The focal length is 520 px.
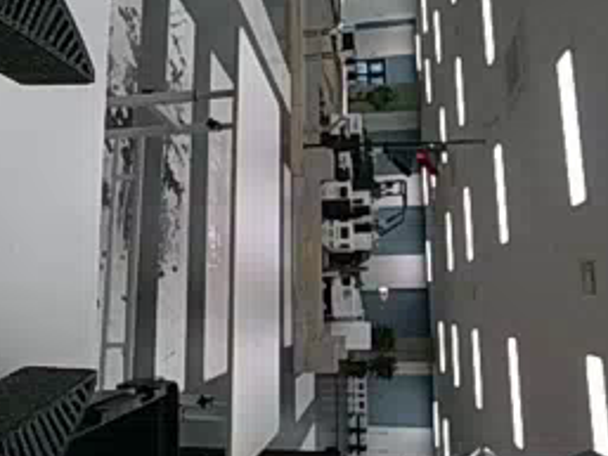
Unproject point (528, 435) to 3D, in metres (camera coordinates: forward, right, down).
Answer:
(5.541, 2.371, 2.206)

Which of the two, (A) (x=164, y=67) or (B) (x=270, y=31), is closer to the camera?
(A) (x=164, y=67)

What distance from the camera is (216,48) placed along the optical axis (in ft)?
11.718

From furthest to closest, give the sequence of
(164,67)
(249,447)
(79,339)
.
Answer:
(164,67) → (249,447) → (79,339)

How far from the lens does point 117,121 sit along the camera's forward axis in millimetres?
2191

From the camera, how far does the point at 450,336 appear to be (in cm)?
980.9

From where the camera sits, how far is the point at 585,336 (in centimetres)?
411.2

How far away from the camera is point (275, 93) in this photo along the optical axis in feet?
19.104

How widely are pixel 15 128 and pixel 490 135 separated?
7073mm

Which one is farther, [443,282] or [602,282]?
[443,282]

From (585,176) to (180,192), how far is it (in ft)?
10.198

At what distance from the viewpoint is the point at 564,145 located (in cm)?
446.4

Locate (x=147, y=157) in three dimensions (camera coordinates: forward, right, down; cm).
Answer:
(247.4, -76.5, -34.7)

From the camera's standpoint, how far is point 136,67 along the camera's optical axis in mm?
2350

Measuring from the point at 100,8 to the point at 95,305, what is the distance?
0.390m

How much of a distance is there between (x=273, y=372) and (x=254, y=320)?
0.306m

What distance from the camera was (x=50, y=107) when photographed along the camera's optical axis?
55.3 cm

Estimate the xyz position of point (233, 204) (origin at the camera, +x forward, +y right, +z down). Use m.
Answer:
(1.318, -0.184, -0.061)

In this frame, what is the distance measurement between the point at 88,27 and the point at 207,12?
3.029 m

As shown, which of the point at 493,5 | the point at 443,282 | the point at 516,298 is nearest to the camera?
the point at 516,298

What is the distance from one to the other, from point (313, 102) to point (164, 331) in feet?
17.729

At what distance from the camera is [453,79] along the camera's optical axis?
9.145 meters

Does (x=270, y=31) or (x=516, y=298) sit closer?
(x=270, y=31)
